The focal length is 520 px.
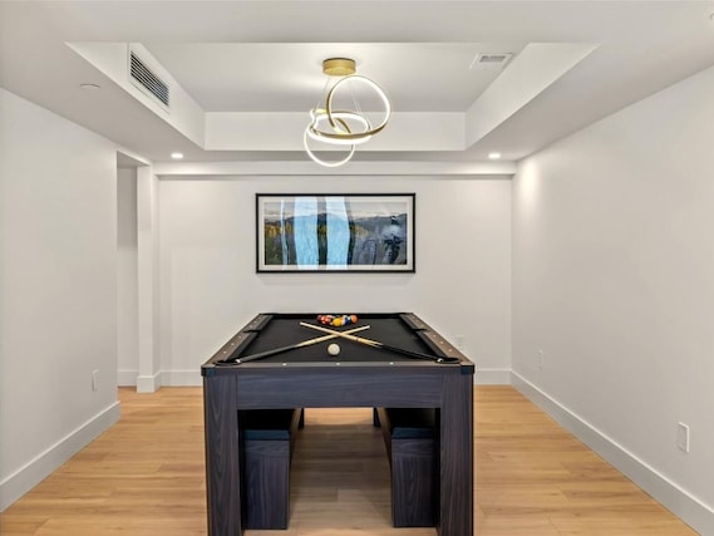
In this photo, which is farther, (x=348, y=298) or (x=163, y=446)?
(x=348, y=298)

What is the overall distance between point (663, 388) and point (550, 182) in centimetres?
199

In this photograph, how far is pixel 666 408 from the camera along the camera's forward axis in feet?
9.28

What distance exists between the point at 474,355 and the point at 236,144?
310 centimetres

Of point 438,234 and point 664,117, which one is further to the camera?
point 438,234

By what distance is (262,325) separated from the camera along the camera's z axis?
11.9 feet

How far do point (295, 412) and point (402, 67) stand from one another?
88.9 inches

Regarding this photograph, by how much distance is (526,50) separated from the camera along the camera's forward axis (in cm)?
305

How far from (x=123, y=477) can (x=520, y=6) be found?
10.5 feet

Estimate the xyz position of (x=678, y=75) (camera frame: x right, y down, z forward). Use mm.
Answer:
(1582, -946, 2608)

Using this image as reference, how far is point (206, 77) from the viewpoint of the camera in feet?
11.4

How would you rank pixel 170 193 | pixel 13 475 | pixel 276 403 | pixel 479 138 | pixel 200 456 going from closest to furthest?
pixel 276 403
pixel 13 475
pixel 200 456
pixel 479 138
pixel 170 193

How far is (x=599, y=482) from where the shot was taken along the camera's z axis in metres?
3.05

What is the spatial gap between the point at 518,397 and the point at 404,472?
2.67 m

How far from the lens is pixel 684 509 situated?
2.63 meters

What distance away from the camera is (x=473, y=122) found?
166 inches

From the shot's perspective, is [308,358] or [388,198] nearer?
[308,358]

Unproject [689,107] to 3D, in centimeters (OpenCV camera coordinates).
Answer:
(166, -80, 264)

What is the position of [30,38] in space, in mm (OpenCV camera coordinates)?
(-1320, -929, 2060)

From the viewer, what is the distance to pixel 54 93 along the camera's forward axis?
2.79 metres

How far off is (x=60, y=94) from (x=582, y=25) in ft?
8.61

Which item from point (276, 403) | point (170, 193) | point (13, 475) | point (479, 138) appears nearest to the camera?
point (276, 403)

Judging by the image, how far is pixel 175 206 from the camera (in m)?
5.10
